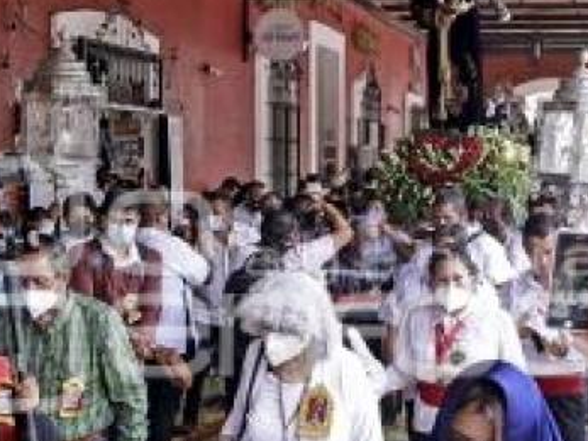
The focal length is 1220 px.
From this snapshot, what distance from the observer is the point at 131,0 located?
11382mm

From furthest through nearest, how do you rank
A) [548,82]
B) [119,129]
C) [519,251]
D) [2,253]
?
[548,82] → [119,129] → [519,251] → [2,253]

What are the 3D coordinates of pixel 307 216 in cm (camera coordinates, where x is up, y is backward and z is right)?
(3, -862, 10)

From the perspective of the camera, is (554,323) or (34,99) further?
(34,99)

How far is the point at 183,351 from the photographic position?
6.63m

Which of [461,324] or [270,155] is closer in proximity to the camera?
[461,324]

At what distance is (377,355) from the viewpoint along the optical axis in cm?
735

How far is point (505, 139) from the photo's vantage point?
330 inches

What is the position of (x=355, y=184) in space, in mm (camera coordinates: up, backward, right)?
(399, -13517, 674)

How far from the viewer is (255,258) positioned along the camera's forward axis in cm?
651

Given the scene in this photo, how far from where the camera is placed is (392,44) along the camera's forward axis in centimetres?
2497

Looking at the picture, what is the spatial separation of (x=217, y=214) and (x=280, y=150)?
7.58 m

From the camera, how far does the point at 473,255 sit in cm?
637

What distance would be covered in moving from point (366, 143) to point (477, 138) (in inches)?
556

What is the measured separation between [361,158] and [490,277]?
1378cm

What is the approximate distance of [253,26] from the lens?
14.9 metres

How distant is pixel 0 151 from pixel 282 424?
5705mm

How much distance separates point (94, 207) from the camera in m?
7.99

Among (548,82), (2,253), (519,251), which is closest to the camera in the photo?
(2,253)

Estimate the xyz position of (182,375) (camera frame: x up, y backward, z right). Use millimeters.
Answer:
(-753, -5889, -543)

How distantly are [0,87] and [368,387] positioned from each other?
19.0 ft

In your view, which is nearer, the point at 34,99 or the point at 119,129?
the point at 34,99

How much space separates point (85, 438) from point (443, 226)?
3.15 metres
